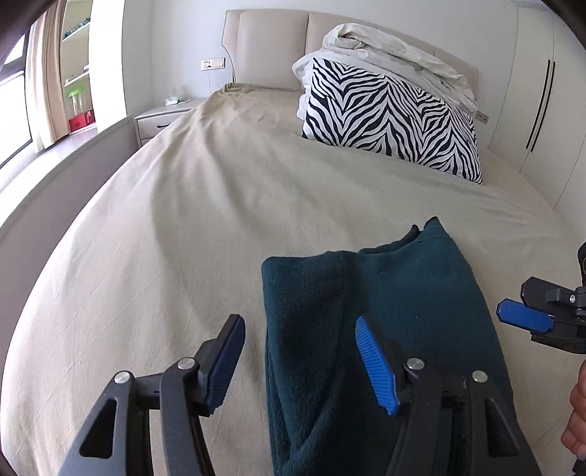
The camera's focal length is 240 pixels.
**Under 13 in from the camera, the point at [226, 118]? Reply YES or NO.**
NO.

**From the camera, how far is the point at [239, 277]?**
8.8 in.

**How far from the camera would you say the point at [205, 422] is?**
4.8 in.

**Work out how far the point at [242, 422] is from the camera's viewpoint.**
4.9 in.

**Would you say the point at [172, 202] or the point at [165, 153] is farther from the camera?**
The point at [165, 153].

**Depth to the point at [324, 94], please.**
20.9 in.

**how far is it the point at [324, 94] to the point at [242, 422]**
25.9 in.

